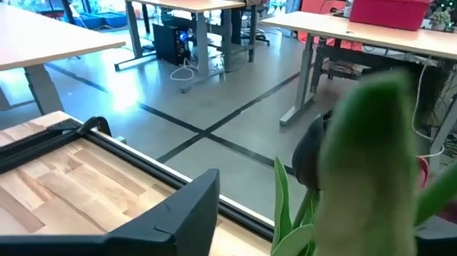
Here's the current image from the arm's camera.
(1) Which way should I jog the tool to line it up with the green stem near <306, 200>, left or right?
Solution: Right
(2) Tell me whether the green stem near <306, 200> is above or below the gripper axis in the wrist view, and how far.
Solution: 0.04 meters down
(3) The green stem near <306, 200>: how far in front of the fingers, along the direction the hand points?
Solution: Around 0.04 meters
